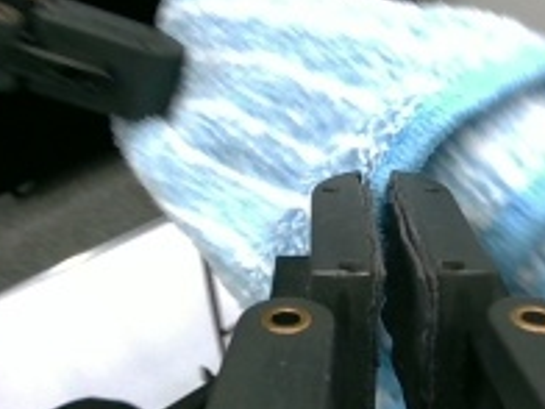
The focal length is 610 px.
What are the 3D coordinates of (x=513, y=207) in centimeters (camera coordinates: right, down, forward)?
(3.5, 0.0, 8.5)

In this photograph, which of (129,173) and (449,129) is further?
(129,173)

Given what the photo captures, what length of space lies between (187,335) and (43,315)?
0.361 feet

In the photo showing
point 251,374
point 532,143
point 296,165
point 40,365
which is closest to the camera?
point 251,374

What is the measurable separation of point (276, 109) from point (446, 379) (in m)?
0.09

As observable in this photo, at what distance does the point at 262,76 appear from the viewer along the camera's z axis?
149 mm

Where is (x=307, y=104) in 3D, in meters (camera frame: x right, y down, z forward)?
(0.008, -0.022, 0.133)

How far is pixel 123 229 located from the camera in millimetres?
1499

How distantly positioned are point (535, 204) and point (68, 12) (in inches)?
5.27

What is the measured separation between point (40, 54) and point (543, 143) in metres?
0.13

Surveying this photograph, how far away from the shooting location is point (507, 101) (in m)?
0.09

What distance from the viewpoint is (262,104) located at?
147 millimetres

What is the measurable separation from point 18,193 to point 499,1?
4.290 ft

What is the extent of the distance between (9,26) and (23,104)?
4.487 feet

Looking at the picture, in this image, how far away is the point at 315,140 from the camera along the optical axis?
127 mm

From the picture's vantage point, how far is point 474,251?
68 millimetres

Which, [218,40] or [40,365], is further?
[40,365]

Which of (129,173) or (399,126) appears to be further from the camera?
(129,173)

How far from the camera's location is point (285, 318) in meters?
0.07

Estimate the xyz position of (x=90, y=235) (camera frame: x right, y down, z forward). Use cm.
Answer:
(-43.1, 7.1, 148.7)

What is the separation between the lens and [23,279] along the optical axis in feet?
4.54

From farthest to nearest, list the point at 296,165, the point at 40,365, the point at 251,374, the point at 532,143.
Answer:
the point at 40,365 → the point at 296,165 → the point at 532,143 → the point at 251,374

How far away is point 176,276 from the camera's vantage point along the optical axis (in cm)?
47.4
